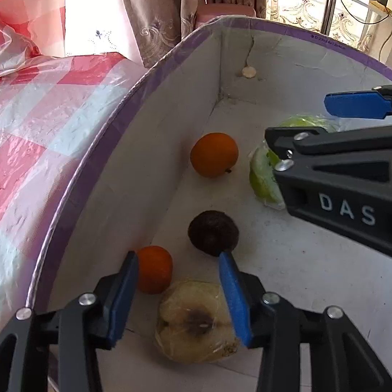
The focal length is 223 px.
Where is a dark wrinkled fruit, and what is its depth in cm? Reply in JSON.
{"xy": [213, 232], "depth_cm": 17.0}
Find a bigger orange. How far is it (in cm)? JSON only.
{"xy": [214, 154], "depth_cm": 18.6}
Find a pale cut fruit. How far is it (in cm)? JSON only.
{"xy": [195, 321], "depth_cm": 13.2}
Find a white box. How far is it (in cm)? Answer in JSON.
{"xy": [141, 166], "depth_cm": 14.6}
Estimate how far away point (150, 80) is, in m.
0.126
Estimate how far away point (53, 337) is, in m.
0.060
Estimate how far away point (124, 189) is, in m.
0.133
